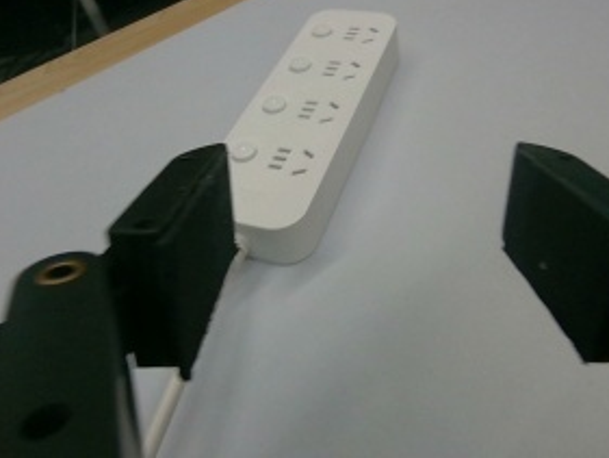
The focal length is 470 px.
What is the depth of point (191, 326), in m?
0.08
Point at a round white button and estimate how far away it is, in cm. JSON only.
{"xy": [243, 150], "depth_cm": 26.5}
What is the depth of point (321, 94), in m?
0.29
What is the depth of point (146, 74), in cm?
38.8
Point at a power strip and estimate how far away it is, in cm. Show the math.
Pixel: (297, 135)
Endpoints: (249, 104), (356, 151)
Size in the image = sqrt((356 - 249)**2 + (151 - 104)**2) = 117 px
Actual size ~ 7.4 cm
Distance from the camera = focal length * actual size / size in the image = 470 * 7.4 / 117 = 29.7 cm
